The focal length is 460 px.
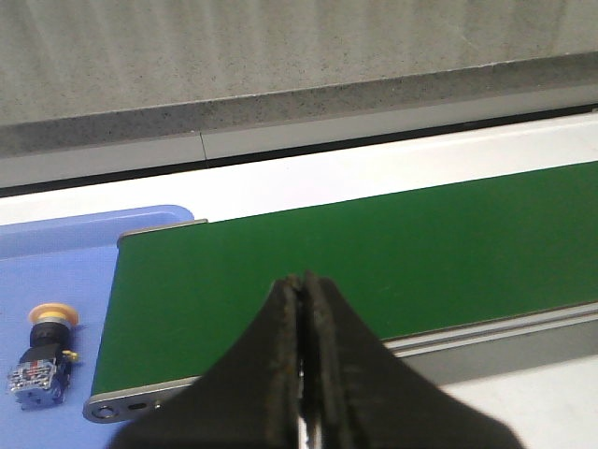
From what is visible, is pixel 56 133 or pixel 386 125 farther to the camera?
pixel 386 125

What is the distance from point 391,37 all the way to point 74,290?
51.4cm

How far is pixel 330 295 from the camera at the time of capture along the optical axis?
0.11 m

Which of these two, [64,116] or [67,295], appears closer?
[67,295]

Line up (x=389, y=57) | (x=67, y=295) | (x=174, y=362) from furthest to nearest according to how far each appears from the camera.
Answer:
(x=389, y=57) → (x=67, y=295) → (x=174, y=362)

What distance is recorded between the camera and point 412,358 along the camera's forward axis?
0.32 meters

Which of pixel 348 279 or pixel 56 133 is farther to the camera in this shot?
pixel 56 133

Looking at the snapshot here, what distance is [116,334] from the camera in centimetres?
32.4

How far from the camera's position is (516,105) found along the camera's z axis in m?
0.62

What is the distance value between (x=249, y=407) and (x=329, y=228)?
331 mm

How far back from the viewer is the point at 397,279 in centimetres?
34.4

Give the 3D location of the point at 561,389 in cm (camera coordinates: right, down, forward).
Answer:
(18.8, 13.4, 33.3)

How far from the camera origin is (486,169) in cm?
54.9

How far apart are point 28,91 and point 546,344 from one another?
2.040 ft

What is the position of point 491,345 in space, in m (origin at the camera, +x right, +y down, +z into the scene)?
(0.135, 0.100, 0.326)

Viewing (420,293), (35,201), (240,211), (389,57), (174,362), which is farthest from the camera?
(389,57)

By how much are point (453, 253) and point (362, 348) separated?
0.987 ft

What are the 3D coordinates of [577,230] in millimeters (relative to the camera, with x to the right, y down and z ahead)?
(223, 21, 370)

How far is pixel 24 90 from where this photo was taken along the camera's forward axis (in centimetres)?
58.2

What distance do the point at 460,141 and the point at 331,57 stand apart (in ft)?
0.66

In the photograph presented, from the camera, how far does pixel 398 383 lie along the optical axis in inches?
2.75

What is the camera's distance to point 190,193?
549 millimetres

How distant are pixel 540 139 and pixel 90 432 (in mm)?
579
